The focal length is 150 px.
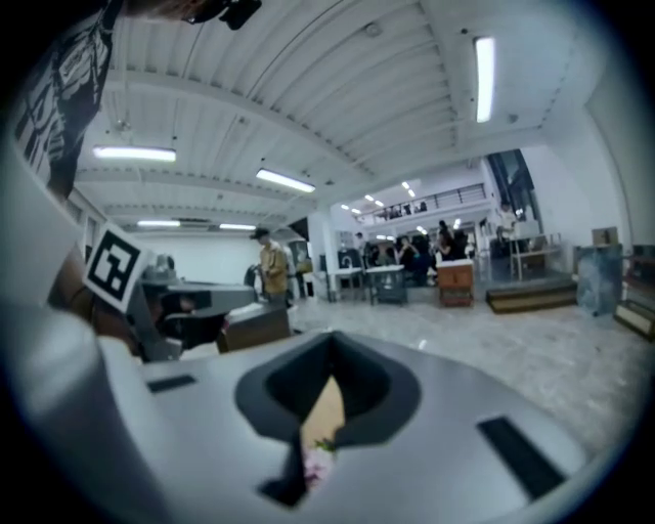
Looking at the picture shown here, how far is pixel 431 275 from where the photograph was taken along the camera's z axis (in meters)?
2.814

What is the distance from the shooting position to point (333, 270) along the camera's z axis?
413.2 centimetres

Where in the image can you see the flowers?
(317, 462)

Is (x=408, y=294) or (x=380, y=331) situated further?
(x=408, y=294)

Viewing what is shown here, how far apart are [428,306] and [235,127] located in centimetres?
412.7

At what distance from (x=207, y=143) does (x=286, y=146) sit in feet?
3.863

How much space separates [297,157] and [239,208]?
2.744m

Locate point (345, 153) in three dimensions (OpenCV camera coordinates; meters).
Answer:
(0.253, -1.847, 2.383)

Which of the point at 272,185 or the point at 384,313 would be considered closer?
the point at 384,313

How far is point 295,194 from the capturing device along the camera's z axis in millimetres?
3834

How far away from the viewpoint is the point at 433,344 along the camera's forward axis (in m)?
1.395

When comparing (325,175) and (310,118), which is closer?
(310,118)

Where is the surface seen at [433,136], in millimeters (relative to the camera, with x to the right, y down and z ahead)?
(1729, -2054, 1898)

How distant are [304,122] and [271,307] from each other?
7.334ft

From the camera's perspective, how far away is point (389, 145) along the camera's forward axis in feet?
7.113

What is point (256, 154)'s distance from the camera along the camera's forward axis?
6.734 feet

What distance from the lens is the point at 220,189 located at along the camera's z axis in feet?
8.328

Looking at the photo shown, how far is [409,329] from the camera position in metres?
1.883
